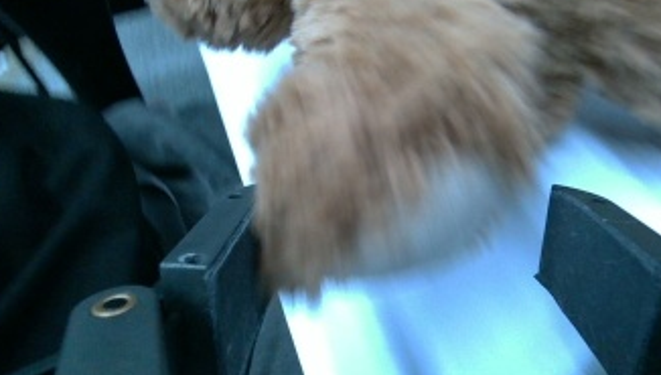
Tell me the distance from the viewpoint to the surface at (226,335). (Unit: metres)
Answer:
Roughly 0.074 m.
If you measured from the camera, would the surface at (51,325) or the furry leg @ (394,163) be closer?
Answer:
The furry leg @ (394,163).
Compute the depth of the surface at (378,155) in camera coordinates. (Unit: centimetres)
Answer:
Roughly 8.5 cm.
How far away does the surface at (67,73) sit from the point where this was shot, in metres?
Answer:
Roughly 0.498 m.
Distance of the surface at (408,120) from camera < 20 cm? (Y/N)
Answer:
Y.
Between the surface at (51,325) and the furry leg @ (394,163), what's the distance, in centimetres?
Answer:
Roughly 22.2 cm.
